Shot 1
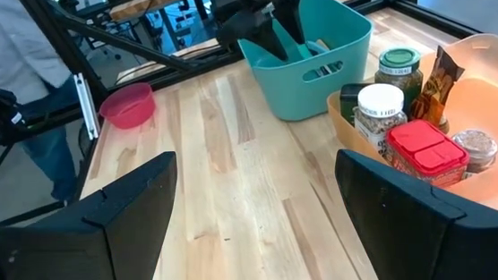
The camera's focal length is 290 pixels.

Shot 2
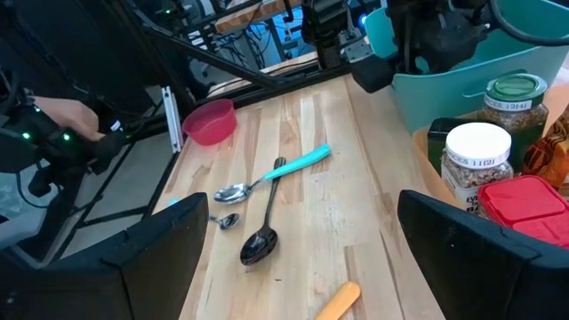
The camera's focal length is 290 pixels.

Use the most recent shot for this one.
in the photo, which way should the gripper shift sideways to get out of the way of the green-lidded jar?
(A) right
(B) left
B
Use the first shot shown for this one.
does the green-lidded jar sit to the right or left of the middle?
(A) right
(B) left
A
